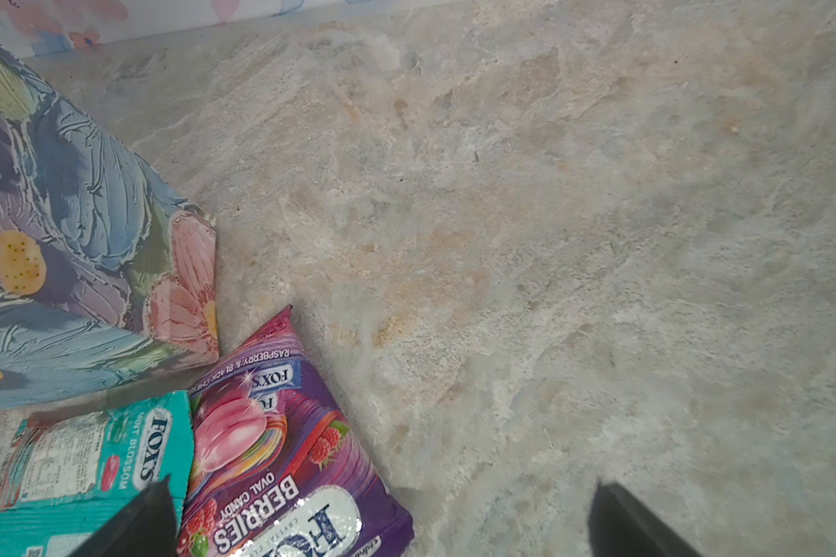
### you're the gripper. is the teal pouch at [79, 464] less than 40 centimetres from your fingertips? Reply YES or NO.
YES.

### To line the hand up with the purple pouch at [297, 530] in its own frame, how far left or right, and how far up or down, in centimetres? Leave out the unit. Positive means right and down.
-4.6, 14.9

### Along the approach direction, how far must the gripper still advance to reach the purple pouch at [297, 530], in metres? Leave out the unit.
0.094

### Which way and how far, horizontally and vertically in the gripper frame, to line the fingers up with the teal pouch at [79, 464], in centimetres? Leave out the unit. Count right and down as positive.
-18.4, 14.1

